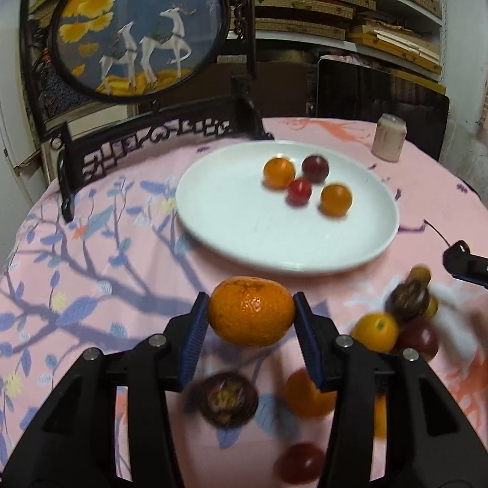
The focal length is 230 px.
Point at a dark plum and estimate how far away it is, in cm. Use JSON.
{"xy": [315, 168], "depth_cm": 28.3}
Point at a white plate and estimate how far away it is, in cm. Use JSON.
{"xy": [235, 233], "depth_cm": 23.3}
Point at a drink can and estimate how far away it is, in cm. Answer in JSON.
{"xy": [389, 137], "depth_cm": 36.2}
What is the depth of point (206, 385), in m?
0.12
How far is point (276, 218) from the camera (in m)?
0.25
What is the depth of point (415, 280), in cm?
16.3
